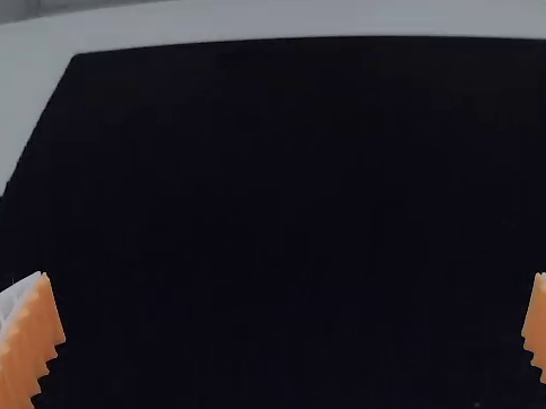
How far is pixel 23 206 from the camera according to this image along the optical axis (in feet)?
1.54

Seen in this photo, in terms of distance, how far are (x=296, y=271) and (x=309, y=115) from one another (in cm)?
21.7

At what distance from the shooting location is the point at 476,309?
367 mm

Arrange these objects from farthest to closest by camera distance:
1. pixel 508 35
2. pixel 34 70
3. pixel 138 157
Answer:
pixel 508 35 → pixel 34 70 → pixel 138 157

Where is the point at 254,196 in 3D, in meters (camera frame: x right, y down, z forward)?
(-0.014, -0.006, 0.474)

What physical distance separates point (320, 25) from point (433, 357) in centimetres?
57.5

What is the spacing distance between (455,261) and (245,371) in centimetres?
16.3

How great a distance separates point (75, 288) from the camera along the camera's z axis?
39.3 centimetres

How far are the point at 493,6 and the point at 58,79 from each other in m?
0.67

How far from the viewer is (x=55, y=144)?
55.3cm

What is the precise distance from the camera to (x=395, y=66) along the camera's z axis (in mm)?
675

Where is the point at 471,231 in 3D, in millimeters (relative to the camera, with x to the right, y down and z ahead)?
(143, 20, 430)

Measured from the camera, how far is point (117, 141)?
0.55 m

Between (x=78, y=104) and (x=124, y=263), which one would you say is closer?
(x=124, y=263)

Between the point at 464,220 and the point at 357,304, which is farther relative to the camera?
the point at 464,220

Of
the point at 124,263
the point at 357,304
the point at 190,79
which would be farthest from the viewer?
the point at 190,79

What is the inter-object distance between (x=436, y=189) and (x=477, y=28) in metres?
0.44

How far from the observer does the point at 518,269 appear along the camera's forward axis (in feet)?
1.29

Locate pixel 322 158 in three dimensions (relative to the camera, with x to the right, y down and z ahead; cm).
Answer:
(4.1, -3.8, 51.5)

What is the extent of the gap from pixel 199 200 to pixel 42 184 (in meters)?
0.14

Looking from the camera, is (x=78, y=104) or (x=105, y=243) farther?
(x=78, y=104)

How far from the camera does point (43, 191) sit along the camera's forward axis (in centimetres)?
48.6

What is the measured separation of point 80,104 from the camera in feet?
2.02
